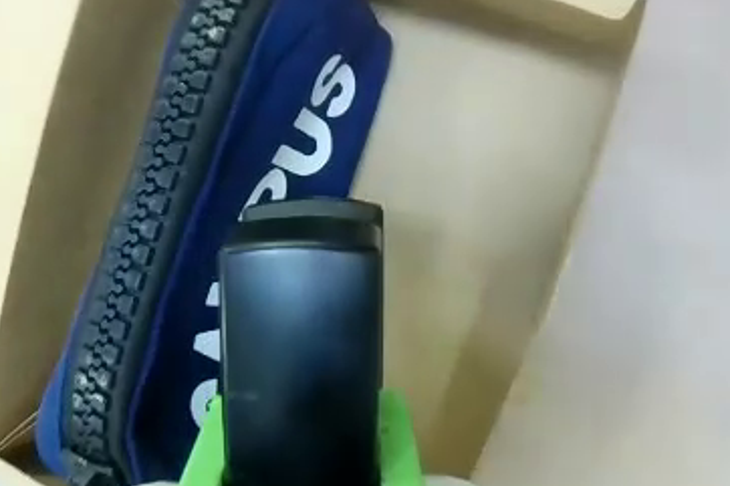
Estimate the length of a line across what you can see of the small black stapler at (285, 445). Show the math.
True size ≈ 2.6 cm
Endpoints: (227, 446), (380, 445)
Size in the image = sqrt((380 - 227)^2 + (446 - 445)^2) = 153 px
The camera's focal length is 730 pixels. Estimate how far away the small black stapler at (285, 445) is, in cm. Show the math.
Depth = focal length * true size / size in the image = 730 * 2.6 / 153 = 12.4 cm
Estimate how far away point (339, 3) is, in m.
0.236
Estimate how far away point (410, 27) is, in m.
0.282
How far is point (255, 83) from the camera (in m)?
0.224
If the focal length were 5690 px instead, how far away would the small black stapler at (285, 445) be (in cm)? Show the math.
Depth = focal length * true size / size in the image = 5690 * 2.6 / 153 = 96.7 cm
